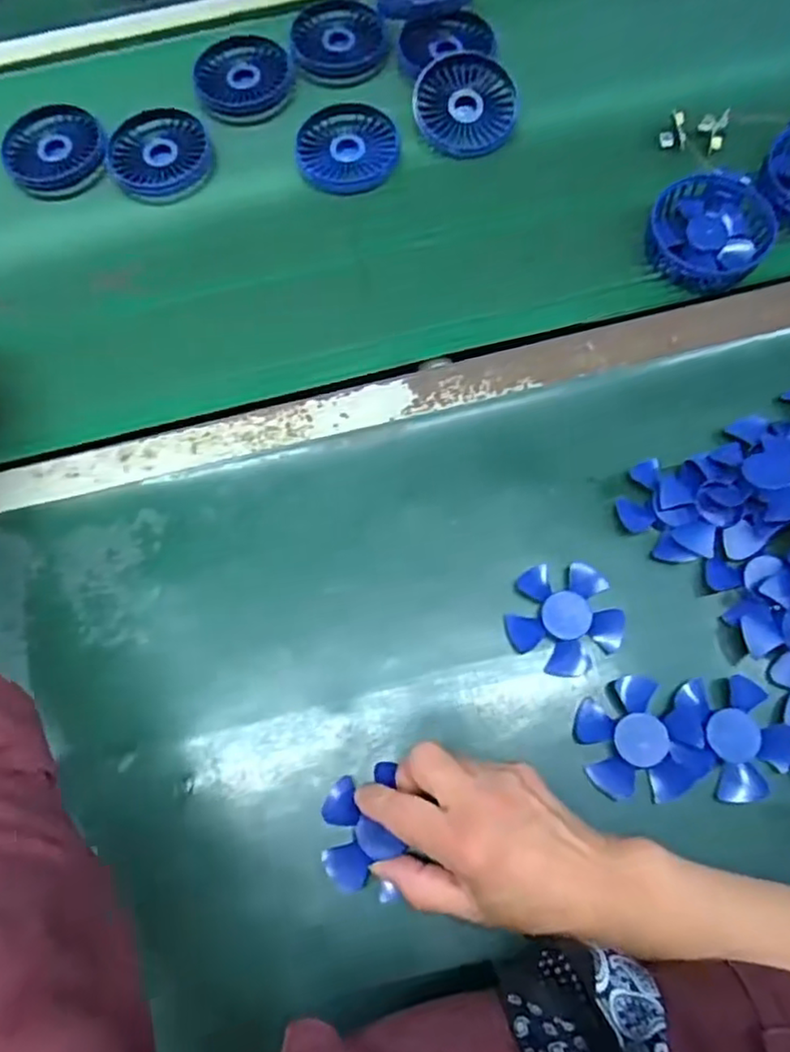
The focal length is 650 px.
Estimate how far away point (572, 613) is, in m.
0.409
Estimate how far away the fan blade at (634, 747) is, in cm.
39.5
